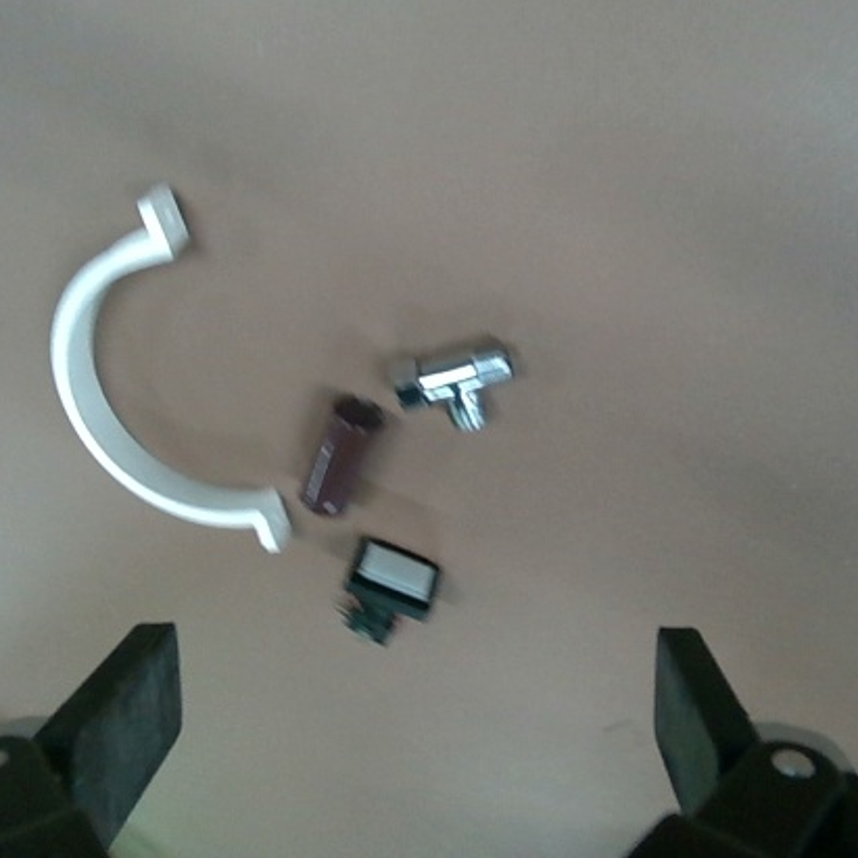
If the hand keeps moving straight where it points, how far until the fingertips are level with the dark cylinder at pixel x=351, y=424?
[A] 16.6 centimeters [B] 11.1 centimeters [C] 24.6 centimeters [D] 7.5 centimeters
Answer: C
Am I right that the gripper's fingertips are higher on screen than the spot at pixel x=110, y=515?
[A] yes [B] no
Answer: B
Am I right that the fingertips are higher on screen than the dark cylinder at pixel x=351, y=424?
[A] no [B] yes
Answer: A
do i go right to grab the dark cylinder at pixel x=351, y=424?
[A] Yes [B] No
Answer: B
